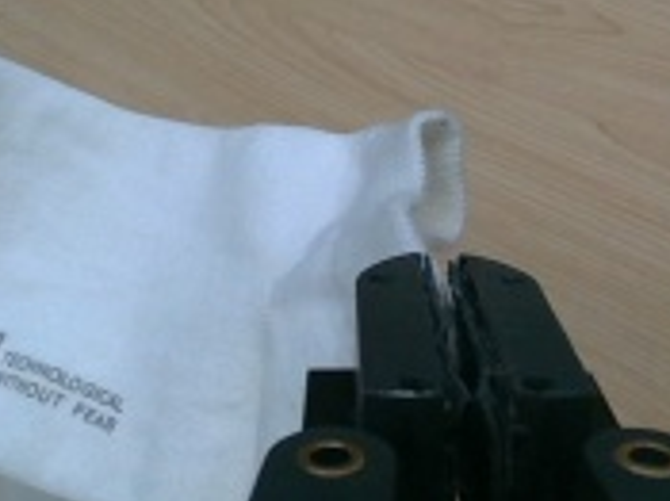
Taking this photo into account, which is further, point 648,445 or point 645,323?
point 645,323

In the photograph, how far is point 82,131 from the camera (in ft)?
0.583

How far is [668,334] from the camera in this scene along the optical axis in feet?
0.703

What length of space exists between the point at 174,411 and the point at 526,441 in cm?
7.6

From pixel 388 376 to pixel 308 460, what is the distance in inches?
0.49

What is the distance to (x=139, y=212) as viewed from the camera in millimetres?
167

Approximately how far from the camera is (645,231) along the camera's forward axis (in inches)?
9.39

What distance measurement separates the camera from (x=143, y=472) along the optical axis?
0.420 ft

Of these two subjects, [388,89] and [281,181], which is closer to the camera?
[281,181]

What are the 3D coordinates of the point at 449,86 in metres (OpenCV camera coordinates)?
(0.041, -0.059, 0.297)

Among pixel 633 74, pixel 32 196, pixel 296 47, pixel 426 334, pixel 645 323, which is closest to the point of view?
pixel 426 334

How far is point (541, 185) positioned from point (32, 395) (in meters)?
0.168

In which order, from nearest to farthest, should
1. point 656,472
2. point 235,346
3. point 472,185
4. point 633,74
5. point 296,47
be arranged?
point 656,472, point 235,346, point 472,185, point 633,74, point 296,47

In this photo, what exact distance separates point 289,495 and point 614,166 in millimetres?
218

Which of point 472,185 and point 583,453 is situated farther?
point 472,185

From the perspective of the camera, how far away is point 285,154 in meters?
0.157

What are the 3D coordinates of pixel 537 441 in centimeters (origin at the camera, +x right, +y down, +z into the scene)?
(1.8, 1.7, 7.3)

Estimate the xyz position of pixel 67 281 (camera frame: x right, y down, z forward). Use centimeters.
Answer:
(-5.2, 0.6, 16.3)

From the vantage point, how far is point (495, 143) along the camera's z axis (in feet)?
0.895

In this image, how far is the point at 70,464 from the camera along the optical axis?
0.437 feet

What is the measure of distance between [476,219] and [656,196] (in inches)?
2.13

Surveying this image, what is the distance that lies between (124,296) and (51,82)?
56 millimetres

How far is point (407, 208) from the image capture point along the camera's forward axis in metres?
0.127
